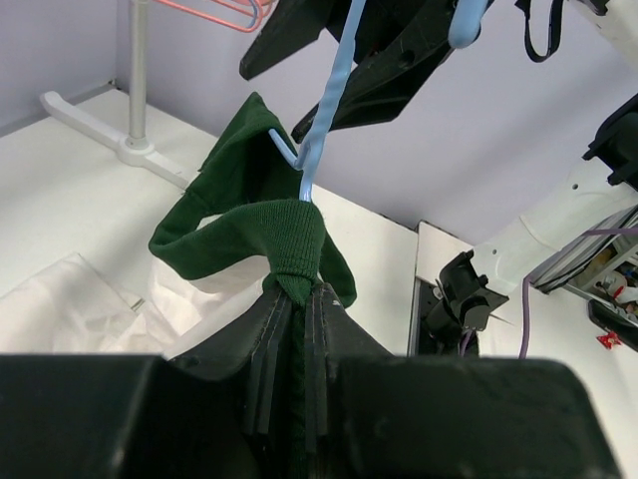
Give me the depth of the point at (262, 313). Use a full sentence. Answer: In this image, the depth of the point at (262, 313) is roughly 10.4 cm.
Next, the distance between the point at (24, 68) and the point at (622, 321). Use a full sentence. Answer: The actual distance between the point at (24, 68) and the point at (622, 321) is close to 126.7 cm.
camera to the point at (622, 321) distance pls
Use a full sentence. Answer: The point at (622, 321) appears at a camera distance of 86.6 cm.
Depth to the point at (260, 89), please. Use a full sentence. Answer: Seen from the camera, the point at (260, 89) lies at a depth of 76.6 cm.
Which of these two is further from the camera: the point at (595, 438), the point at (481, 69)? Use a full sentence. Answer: Of the pair the point at (595, 438) and the point at (481, 69), the one farther out is the point at (481, 69).
